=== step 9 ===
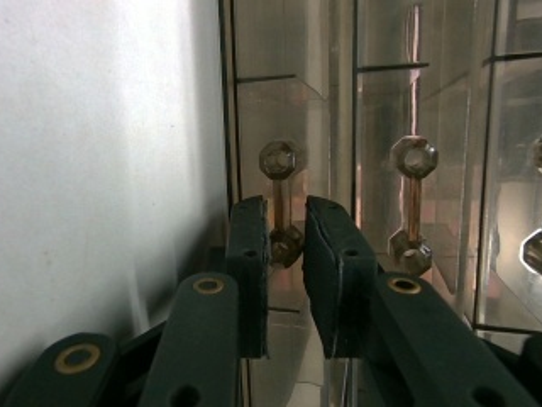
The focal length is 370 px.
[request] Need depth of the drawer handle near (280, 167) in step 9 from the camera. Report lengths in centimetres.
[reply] 9.3cm
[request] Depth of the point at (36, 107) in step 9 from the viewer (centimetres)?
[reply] 4.8cm
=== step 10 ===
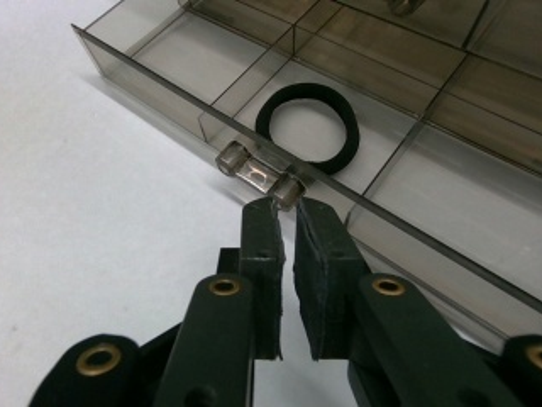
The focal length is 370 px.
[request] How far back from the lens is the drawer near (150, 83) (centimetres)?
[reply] 15.2cm
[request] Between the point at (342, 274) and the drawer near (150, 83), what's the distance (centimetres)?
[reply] 12.1cm
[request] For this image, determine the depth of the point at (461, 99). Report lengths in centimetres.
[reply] 14.9cm
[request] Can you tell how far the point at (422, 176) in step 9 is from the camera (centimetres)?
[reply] 8.2cm
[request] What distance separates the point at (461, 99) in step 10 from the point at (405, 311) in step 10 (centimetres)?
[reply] 11.8cm
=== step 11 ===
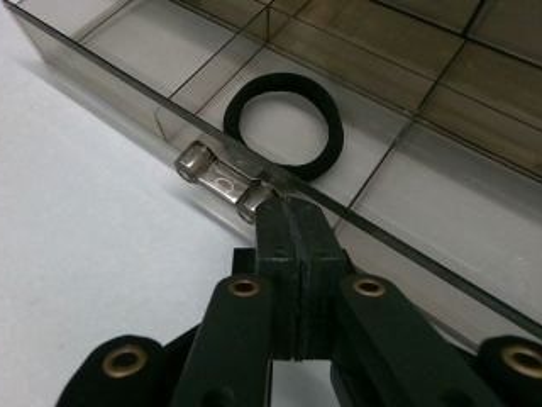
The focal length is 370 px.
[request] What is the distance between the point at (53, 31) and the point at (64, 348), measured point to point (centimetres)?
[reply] 10.7cm
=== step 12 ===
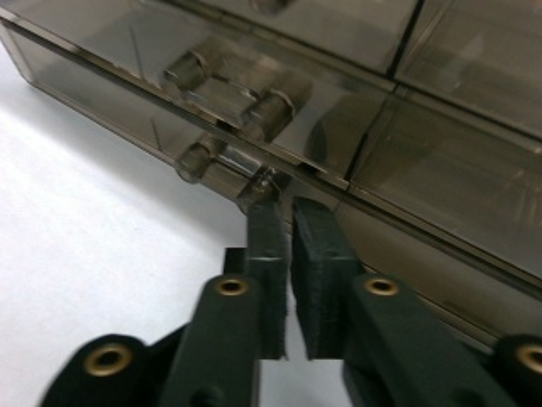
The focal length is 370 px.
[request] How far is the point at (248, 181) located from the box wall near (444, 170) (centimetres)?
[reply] 5.4cm
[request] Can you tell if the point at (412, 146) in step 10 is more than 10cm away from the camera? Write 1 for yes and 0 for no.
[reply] 1
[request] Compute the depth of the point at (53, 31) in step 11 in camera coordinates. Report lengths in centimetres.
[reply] 12.5cm
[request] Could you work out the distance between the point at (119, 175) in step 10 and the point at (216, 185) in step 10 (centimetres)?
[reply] 4.4cm
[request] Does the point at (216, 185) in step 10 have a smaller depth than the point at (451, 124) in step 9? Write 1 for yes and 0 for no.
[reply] 0
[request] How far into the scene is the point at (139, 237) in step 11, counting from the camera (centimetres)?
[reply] 12.2cm
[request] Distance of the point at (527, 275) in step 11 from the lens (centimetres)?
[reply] 12.0cm
